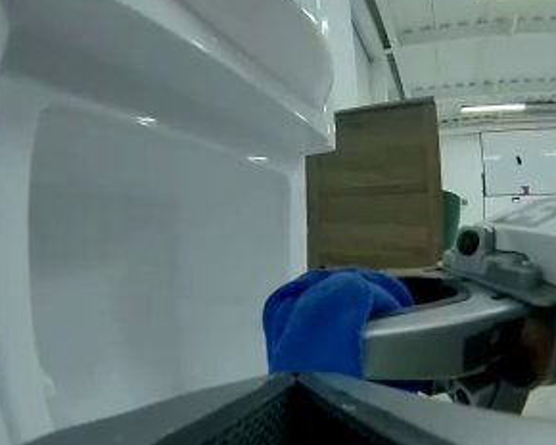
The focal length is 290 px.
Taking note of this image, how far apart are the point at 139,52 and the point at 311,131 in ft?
0.532

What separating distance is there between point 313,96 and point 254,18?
0.322 feet

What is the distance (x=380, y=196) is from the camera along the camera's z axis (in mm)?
897

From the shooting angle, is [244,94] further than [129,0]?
Yes

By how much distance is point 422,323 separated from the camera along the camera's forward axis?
10.9cm

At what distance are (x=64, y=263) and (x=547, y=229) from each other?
249 mm

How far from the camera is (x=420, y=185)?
840 mm

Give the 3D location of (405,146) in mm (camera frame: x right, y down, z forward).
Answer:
(397, -239, 847)

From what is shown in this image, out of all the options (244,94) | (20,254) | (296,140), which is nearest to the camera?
(20,254)

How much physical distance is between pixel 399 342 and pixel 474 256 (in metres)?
0.090

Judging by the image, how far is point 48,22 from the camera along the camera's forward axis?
92mm

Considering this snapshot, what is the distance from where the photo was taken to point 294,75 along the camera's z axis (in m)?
0.208

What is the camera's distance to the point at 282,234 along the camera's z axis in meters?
0.296

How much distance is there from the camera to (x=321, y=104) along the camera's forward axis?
0.258 m

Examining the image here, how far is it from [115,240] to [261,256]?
0.465 ft

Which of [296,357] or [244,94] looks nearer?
[296,357]

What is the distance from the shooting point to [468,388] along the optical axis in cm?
13.0

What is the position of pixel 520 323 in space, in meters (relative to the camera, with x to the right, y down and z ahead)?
(0.121, 0.050, 0.114)

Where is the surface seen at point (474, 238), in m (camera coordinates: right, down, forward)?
(0.123, 0.010, 0.161)

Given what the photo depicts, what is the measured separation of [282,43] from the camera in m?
0.180

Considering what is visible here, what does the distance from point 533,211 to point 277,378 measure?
0.178 metres

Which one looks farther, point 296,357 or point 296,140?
point 296,140

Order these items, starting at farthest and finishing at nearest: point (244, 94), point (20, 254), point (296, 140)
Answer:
1. point (296, 140)
2. point (244, 94)
3. point (20, 254)
